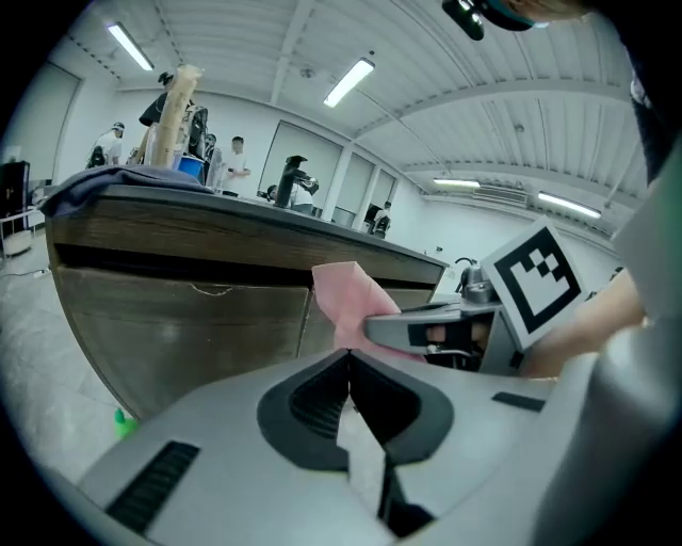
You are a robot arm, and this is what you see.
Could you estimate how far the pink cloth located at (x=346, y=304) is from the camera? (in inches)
~7.3 inches.
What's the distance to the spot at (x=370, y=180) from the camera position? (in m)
~3.883 meters.
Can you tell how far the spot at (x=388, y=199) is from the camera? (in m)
~4.319 meters.
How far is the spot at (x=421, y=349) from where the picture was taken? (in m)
~0.120 meters.
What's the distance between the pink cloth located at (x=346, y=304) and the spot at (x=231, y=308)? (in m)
~0.145 meters.
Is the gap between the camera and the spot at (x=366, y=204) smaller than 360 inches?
Yes.
